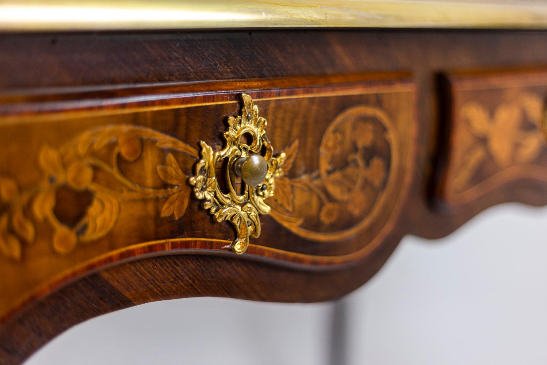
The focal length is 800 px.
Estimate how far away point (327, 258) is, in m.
0.497
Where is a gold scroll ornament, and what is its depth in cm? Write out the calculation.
Location: (235, 155)
Edges: (232, 250), (247, 95)
Apparent size = sqrt((247 - 232)**2 + (250 - 95)**2) = 156 px
Physical size ~ 8.4 cm
Distance = focal length * physical size / apparent size = 800 * 8.4 / 156 = 43.1 cm
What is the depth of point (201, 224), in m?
0.427
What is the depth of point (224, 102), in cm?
42.1
